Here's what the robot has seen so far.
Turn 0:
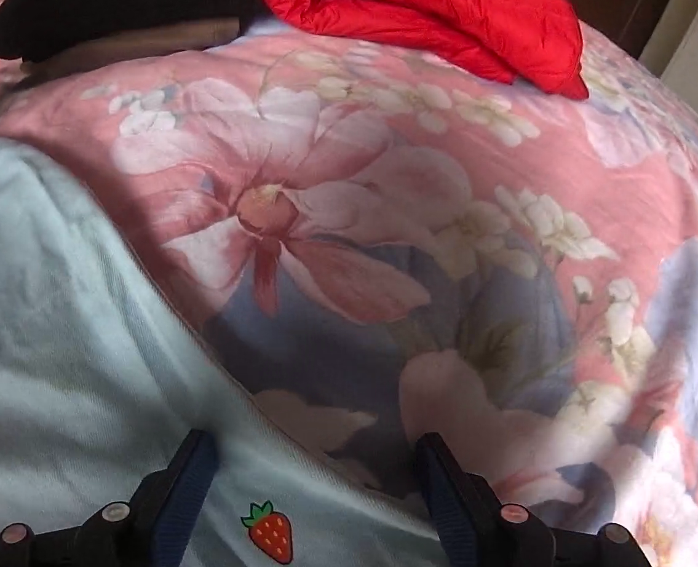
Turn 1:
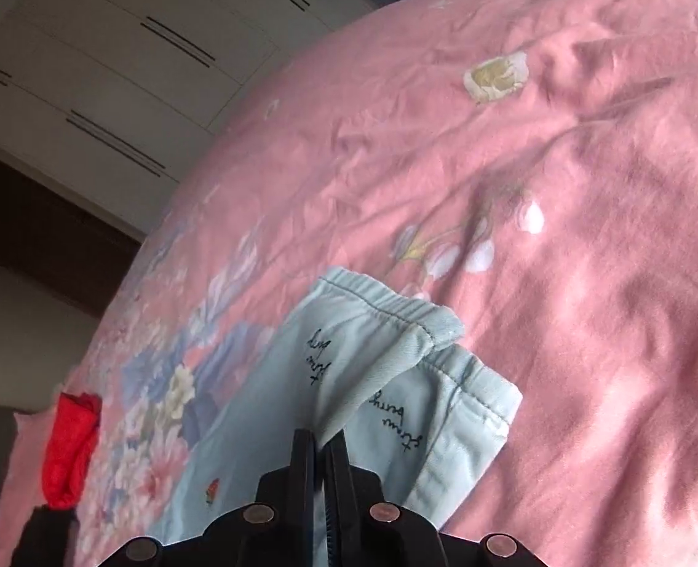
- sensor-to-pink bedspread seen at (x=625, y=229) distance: 0.137 m.
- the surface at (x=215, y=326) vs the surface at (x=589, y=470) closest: The surface at (x=589, y=470).
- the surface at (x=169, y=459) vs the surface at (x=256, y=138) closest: The surface at (x=169, y=459).
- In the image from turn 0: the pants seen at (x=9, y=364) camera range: 0.087 m.
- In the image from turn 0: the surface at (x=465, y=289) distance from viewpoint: 0.133 m.
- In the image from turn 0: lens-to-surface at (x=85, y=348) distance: 0.098 m.
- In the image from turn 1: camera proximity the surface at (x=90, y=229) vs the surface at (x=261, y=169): The surface at (x=261, y=169).
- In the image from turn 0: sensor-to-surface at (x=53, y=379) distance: 0.089 m.
